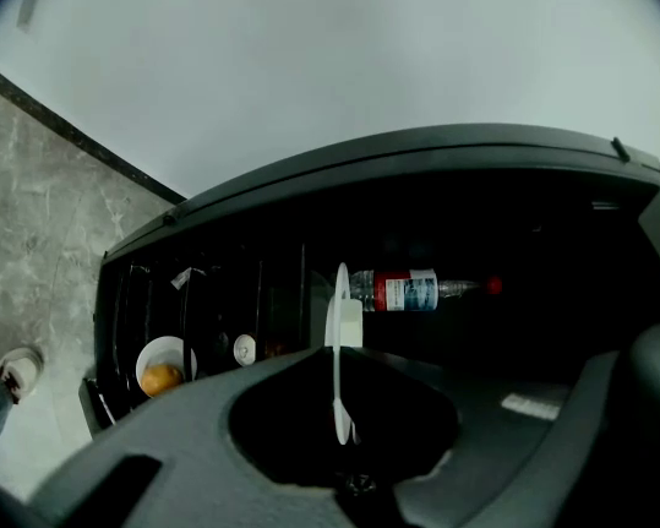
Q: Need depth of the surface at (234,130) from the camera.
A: It's about 12.7 in away.
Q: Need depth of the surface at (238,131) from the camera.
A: It's about 12.8 in away.
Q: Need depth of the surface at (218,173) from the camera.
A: It's about 17.4 in away.
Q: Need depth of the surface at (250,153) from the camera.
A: It's about 15.3 in away.
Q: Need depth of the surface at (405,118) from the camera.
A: It's about 11.5 in away.
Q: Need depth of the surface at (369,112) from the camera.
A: It's about 11.4 in away.
